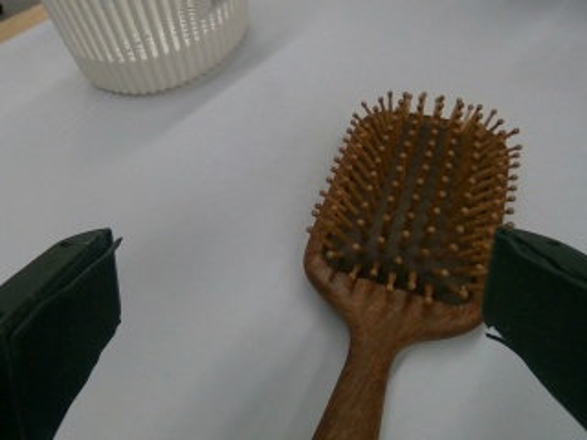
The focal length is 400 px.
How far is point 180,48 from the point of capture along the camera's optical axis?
26.5cm

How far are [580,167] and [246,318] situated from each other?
0.651 ft

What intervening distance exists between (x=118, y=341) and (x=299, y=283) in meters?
0.090

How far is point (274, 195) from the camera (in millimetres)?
228

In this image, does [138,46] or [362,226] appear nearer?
[362,226]

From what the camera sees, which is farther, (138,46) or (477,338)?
(138,46)

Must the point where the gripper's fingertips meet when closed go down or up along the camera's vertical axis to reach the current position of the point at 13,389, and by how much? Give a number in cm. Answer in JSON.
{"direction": "down", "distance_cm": 1.7}

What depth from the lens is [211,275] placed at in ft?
0.653

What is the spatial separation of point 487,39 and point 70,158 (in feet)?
1.019

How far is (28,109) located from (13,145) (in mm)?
41

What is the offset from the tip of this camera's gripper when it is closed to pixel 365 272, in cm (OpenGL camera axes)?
(3.2, -1.6, -6.6)

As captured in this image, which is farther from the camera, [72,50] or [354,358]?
[72,50]

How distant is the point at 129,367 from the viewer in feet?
0.566

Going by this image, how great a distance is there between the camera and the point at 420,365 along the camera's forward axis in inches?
6.77

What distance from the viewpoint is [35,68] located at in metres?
0.317

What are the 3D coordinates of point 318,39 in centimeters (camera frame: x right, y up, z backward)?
(1.9, 14.4, -32.0)

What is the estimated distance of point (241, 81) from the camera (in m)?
0.292

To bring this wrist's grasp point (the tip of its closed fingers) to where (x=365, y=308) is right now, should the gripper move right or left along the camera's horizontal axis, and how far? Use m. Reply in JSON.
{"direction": "right", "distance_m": 0.031}

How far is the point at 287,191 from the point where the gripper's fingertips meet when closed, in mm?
118

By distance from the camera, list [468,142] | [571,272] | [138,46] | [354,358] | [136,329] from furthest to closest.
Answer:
[138,46] > [468,142] > [136,329] > [354,358] > [571,272]

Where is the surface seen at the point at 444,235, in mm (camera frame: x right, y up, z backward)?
(65, -7, -179)

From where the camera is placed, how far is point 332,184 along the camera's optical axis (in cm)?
20.5

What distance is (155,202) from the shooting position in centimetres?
22.8

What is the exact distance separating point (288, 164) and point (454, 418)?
153 millimetres

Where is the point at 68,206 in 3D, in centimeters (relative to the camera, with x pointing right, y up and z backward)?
(-13.6, 0.8, -22.8)

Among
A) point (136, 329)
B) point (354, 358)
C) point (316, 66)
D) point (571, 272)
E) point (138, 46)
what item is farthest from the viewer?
point (316, 66)

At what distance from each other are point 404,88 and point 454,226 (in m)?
0.135
